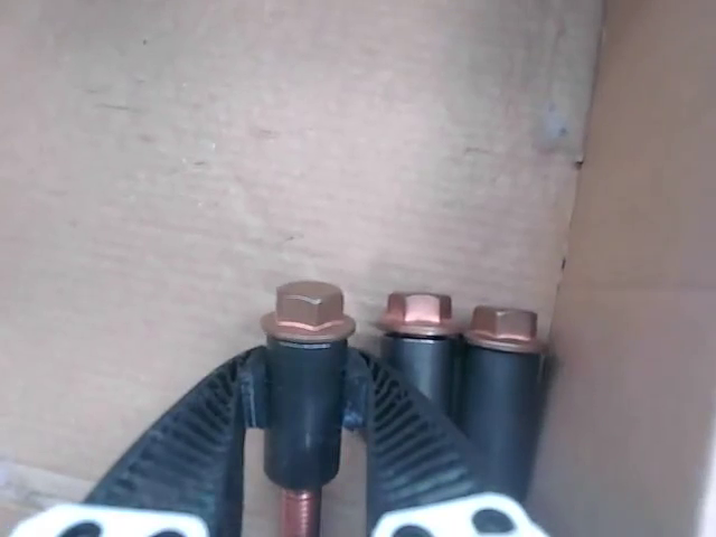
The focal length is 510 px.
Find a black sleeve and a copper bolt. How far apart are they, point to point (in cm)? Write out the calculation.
Black sleeve: at (304, 408), depth ≈ 11.4 cm
Copper bolt: at (310, 312), depth ≈ 11.2 cm
Gap across the image ≈ 2.2 cm
Depth gap = 11.4 − 11.2 = 0.2 cm
Distance = √(gap across the image² + depth gap²) = √(2.2² + 0.2²) = 2.2 cm
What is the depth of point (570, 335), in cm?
13.8
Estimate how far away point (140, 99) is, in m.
0.173
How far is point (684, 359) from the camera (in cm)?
8.8
